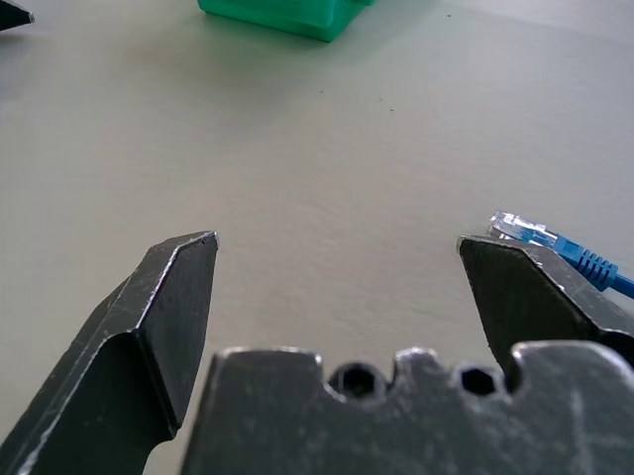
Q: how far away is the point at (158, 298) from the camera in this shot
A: 0.065 m.
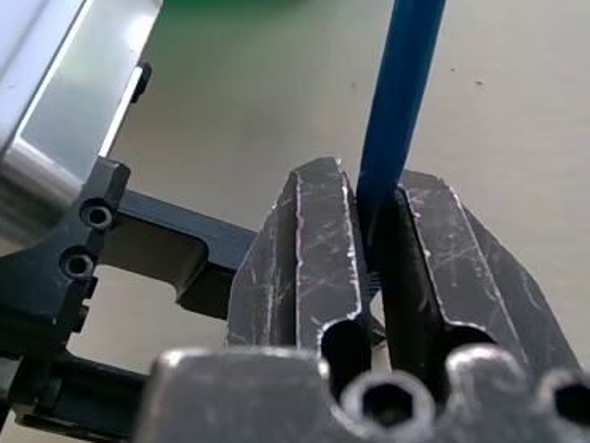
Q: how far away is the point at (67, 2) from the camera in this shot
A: 0.072 m.
